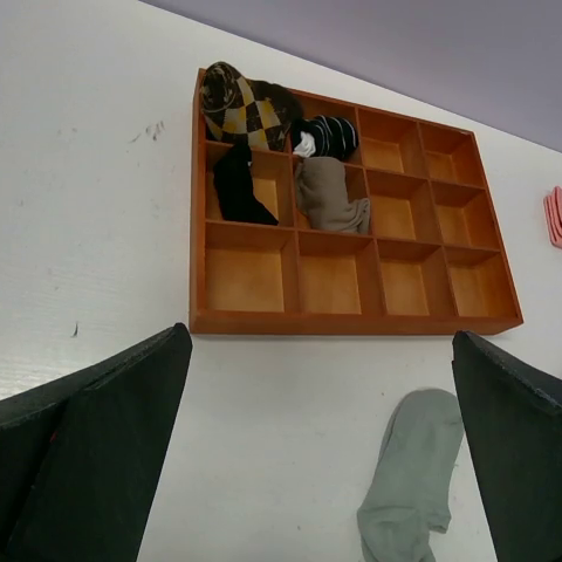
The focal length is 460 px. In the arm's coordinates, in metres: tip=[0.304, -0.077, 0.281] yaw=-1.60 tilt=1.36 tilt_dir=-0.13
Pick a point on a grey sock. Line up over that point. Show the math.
Grey sock: at (405, 504)
Going straight down, the gripper lands at: (193, 438)
Gap right in the picture: about 0.196 m
Gap up in the picture: about -0.046 m
Picture right, in the arm's axes = (cos(yaw), sin(yaw)) = (cos(-1.60), sin(-1.60)) = (-0.029, -1.000)
Picture up, in the arm's axes = (-sin(yaw), cos(yaw)) = (1.000, -0.029)
Move = gap right * picture right + gap up * picture up = 0.196 * (-0.029, -1.000) + (-0.046) * (1.000, -0.029) = (-0.052, -0.195) m
New position = tip + move = (0.304, -0.077) + (-0.052, -0.195) = (0.252, -0.272) m
Length of the move = sqrt((-0.052)^2 + (-0.195)^2) = 0.202 m
Lined up before the move (within 0.02 m)? 0.202 >= 0.02, so no
